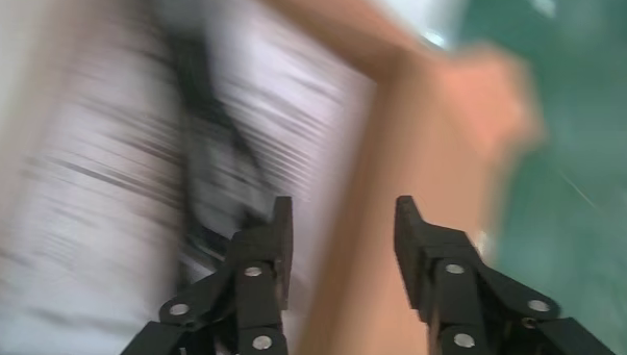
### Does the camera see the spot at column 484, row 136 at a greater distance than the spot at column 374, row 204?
Yes.

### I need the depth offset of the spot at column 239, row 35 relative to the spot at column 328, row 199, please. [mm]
-44

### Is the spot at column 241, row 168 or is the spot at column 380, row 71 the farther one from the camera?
spot at column 380, row 71

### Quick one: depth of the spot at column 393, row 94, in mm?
286

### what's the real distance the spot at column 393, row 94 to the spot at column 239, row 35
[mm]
101

